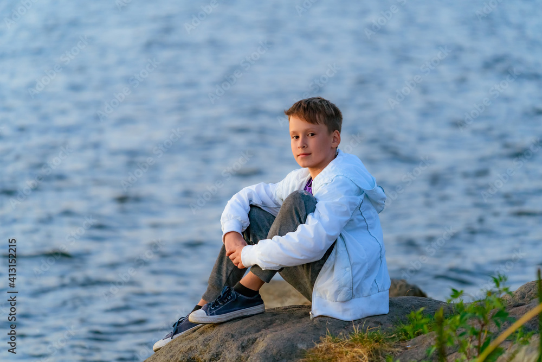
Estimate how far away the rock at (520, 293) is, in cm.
638.3
